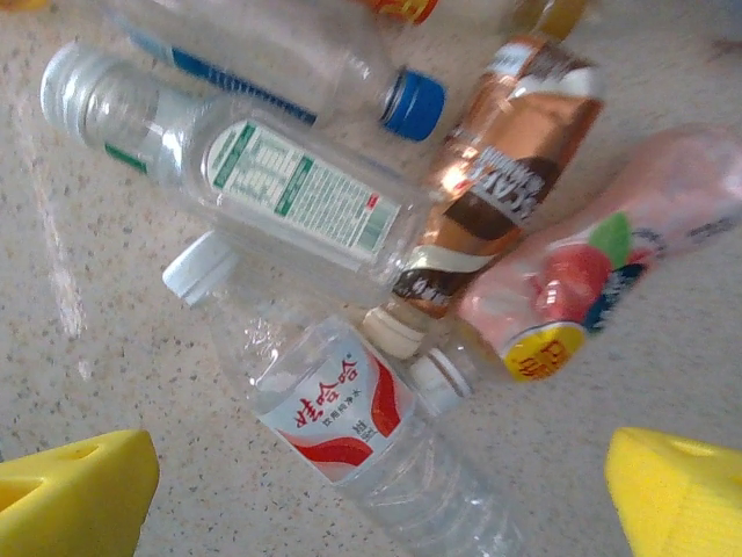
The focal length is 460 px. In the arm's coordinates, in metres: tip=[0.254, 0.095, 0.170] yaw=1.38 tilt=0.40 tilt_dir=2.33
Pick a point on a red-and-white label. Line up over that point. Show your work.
Red-and-white label: at (336, 418)
Spot straight below the gripper: (316, 328)
Offset right in the picture ≈ 0.006 m
Offset up in the picture ≈ -0.037 m
Picture right, in the arm's axes = (cos(yaw), sin(yaw)) = (cos(1.38), sin(1.38)) = (0.190, 0.982)
Picture up, in the arm's axes = (-sin(yaw), cos(yaw)) = (-0.982, 0.190)
Move = offset right · picture right + offset up · picture up = 0.006 · (0.190, 0.982) + (-0.037) · (-0.982, 0.190) = (0.037, -0.001) m
Target = tip + move = (0.254, 0.095) + (0.037, -0.001) = (0.291, 0.094) m
Length of the move = √(0.037² + (-0.001)²) = 0.037 m
Lined up before the move (within 0.02 m)? 0.037 ≥ 0.02, so no
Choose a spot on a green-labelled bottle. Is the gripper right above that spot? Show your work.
Green-labelled bottle: at (290, 192)
Spot straight below the gripper: (316, 328)
Offset right in the picture ≈ -0.010 m
Offset up in the picture ≈ 0.059 m
Picture right, in the arm's axes = (cos(yaw), sin(yaw)) = (cos(1.38), sin(1.38)) = (0.190, 0.982)
Picture up, in the arm's axes = (-sin(yaw), cos(yaw)) = (-0.982, 0.190)
Move = offset right · picture right + offset up · picture up = -0.010 · (0.190, 0.982) + 0.059 · (-0.982, 0.190) = (-0.060, 0.001) m
Target = tip + move = (0.254, 0.095) + (-0.060, 0.001) = (0.194, 0.096) m
Length of the move = √((-0.060)² + 0.001²) = 0.060 m
Lined up (within 0.02 m)? 0.060 ≥ 0.02, so no
